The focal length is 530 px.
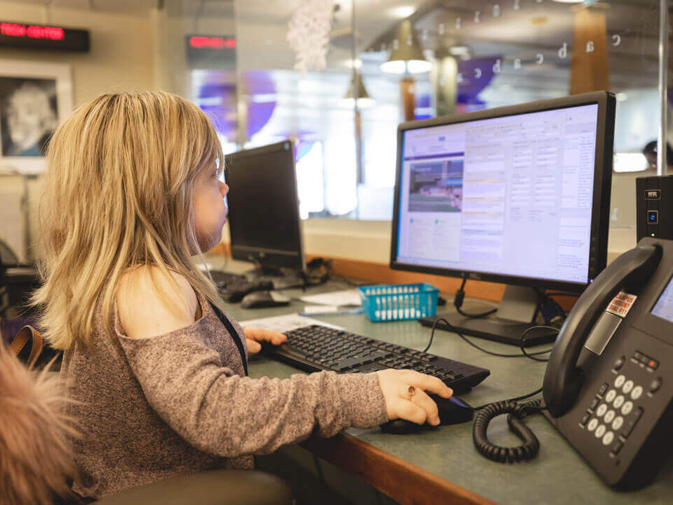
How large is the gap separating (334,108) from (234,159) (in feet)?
2.01

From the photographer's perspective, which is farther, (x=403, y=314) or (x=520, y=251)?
(x=403, y=314)

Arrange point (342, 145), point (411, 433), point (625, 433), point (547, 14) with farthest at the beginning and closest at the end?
point (342, 145), point (547, 14), point (411, 433), point (625, 433)

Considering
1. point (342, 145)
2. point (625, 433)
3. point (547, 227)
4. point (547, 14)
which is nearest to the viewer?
point (625, 433)

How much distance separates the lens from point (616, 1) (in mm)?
1369

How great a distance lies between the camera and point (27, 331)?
2.33 ft

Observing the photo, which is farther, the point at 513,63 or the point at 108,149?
the point at 513,63

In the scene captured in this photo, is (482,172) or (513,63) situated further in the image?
(513,63)

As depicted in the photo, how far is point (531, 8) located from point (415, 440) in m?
1.51

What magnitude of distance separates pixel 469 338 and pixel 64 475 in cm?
79

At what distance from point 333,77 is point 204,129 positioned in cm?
170

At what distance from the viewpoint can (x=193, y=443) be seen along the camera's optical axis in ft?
1.97

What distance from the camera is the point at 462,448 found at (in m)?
0.59

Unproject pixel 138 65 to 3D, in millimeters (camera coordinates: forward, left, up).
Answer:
(4256, 1595, 1505)

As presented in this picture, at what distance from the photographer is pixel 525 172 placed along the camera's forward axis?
1.02m

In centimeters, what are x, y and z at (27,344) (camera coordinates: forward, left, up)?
(71, 42, -12)

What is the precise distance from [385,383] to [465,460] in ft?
0.44

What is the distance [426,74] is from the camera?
6.90 ft

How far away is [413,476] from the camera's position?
0.55 metres

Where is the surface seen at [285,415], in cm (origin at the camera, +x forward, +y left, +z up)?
(60, 6, -19)

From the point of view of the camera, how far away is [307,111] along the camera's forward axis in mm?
2538

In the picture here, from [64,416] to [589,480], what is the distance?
0.51 m

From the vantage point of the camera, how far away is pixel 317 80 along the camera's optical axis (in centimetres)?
243
